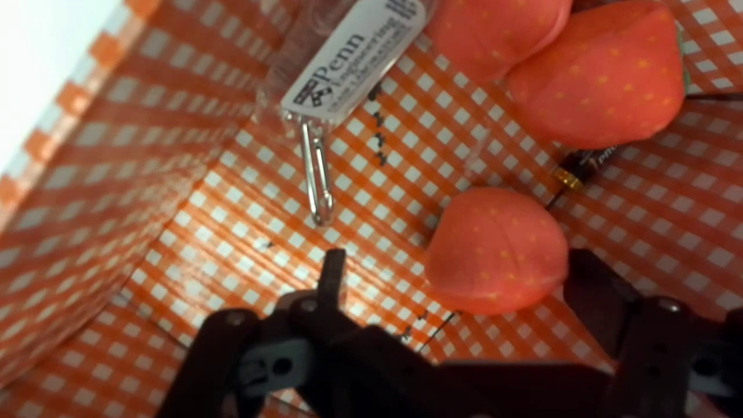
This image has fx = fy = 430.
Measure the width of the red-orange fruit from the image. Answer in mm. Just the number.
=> 49
